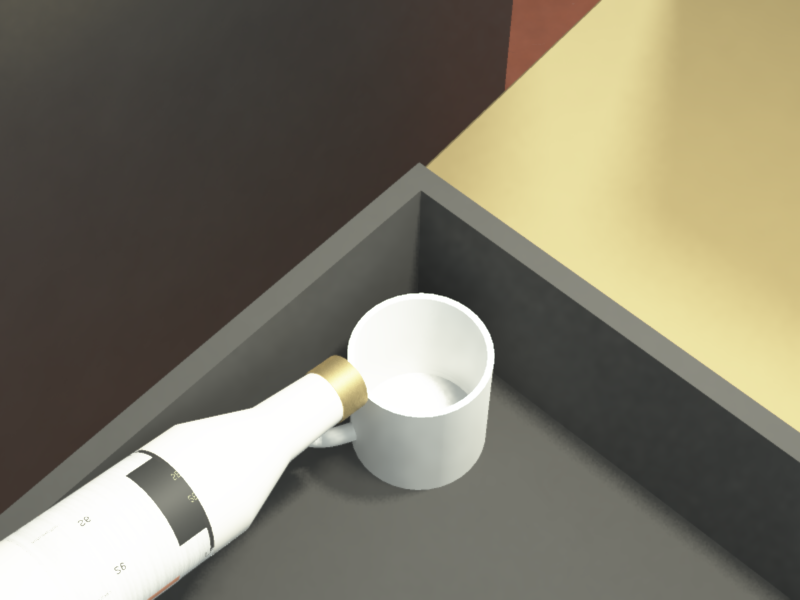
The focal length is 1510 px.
Q: Which is nearer in depth, the bottle at (174, 497) or the mug at (419, 376)? Use a full sentence.
A: In this photo, of the bottle at (174, 497) and the mug at (419, 376), the one closer to the camera is the bottle.
Q: What's the distance from my viewpoint to the surface at (84, 438)? Use a full sentence.
A: From the viewpoint of this photo, the surface at (84, 438) is 1147 millimetres away.
Q: If I drew a straight line from the mug at (419, 376) to the bottle at (174, 497), how long would it be? Use a full sentence.
A: The segment joining the mug at (419, 376) and the bottle at (174, 497) has a length of 225 millimetres.
Q: Along the viewing direction, how far away is the surface at (130, 442)? Use a full sentence.
A: The depth of the surface at (130, 442) is 710 millimetres.
Q: How far off is the surface at (540, 252) from whoever took this picture? Use a full sentence.
A: Judging by eye, the surface at (540, 252) is 771 millimetres from the camera.
Q: 1000 millimetres: is the surface at (547, 584) farther than that from the camera? Yes or no?
A: no
